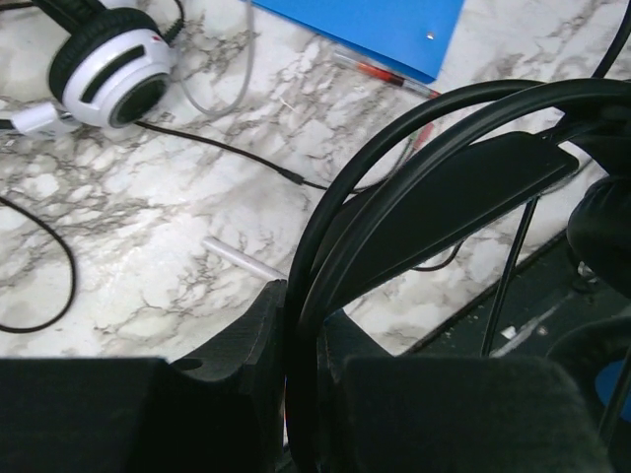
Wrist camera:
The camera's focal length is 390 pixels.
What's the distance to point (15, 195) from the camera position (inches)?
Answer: 14.2 in
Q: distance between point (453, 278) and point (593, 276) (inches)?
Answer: 7.6 in
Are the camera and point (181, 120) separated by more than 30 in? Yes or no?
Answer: no
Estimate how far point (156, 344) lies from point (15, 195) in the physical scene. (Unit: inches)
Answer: 7.6 in
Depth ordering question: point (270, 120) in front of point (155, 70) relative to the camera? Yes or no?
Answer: no
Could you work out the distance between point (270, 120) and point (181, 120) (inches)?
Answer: 3.5 in
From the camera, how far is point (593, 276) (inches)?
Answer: 19.1 in
